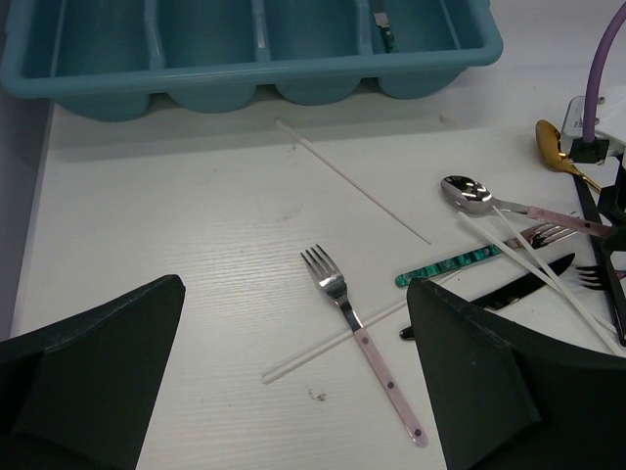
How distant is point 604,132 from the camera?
266 millimetres

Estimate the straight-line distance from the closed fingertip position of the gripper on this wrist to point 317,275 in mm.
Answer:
243

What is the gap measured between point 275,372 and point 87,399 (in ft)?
0.945

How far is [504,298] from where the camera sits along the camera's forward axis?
0.391 meters

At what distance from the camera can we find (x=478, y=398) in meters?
0.089

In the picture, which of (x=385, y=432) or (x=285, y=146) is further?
(x=285, y=146)

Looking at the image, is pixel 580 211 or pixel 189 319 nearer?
pixel 189 319

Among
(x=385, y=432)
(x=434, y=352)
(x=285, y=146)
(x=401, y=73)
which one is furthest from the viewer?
(x=285, y=146)

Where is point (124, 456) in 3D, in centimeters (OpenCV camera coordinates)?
(-5.1, 5.9, 10.4)

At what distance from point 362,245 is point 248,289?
0.128m

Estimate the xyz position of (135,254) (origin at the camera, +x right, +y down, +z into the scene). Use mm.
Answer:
(-183, 14, 401)

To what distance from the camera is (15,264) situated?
39.7 centimetres

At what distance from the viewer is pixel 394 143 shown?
45.9 centimetres

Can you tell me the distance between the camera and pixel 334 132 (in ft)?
1.517

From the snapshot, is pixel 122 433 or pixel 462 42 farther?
pixel 462 42

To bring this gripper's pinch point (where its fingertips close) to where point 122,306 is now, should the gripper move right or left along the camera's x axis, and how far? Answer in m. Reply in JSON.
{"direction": "left", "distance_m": 0.047}

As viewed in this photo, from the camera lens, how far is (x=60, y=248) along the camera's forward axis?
0.402m

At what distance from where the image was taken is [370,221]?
0.421 meters

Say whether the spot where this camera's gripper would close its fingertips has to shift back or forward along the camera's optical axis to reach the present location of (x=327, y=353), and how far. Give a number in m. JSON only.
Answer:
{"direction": "forward", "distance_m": 0.221}

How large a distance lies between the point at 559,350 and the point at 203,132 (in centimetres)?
44.8

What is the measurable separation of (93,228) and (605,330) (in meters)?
0.547

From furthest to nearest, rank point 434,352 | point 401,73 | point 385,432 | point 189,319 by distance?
point 401,73 > point 189,319 > point 385,432 > point 434,352

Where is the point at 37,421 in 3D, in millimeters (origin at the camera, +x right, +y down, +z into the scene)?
(-51, 34, 71)

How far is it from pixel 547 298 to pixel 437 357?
0.348 metres

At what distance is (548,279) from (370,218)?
0.197m

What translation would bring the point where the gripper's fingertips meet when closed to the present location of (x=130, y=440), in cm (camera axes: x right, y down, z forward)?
(-4.5, 4.0, -4.2)

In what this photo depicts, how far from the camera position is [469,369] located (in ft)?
0.308
